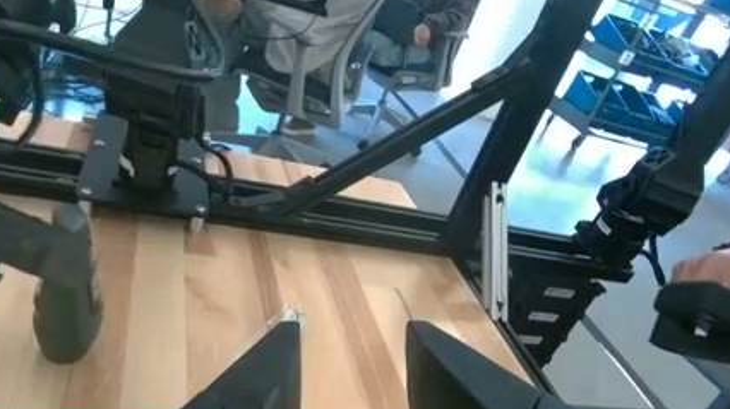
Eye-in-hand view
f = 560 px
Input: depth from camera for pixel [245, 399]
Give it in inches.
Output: around 2.7 inches
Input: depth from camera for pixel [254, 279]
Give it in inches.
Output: around 20.2 inches
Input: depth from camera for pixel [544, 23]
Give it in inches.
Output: around 22.4 inches
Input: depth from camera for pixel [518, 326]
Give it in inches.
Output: around 29.6 inches
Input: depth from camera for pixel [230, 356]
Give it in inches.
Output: around 16.4 inches
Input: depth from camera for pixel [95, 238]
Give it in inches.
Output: around 19.0 inches
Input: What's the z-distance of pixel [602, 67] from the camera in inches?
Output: around 170.0 inches
